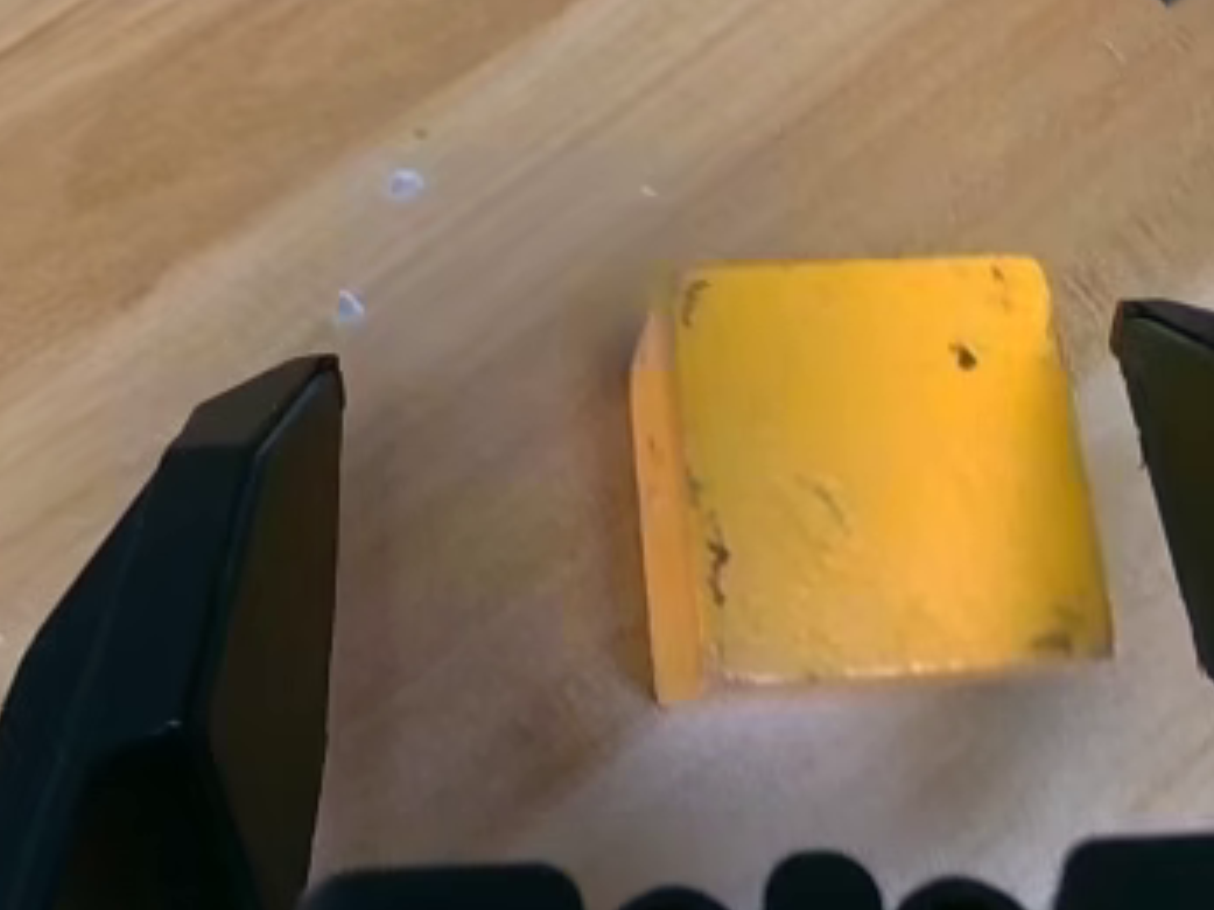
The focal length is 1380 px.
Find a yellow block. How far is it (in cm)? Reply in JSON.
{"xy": [855, 428], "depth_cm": 13.0}
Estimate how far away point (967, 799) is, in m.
0.156
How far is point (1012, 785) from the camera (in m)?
0.157
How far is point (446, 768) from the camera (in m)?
0.156
